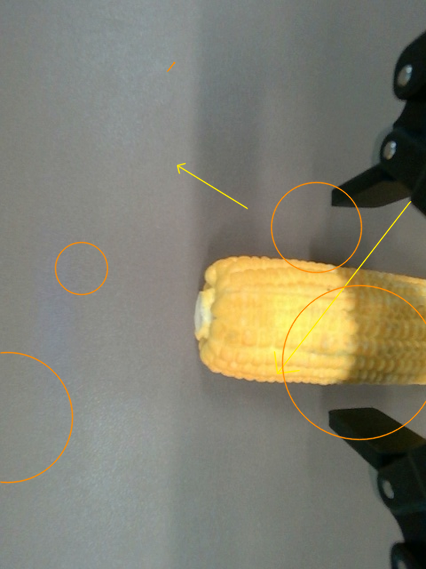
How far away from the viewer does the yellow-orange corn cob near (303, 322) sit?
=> Roughly 123mm
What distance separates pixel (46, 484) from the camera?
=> Roughly 150mm
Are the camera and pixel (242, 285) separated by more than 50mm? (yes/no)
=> Yes
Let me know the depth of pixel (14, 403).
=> Roughly 148mm
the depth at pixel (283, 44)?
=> Roughly 167mm
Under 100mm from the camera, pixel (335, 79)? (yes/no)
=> No
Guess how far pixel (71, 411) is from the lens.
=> Roughly 151mm
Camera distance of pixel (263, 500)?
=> Roughly 165mm
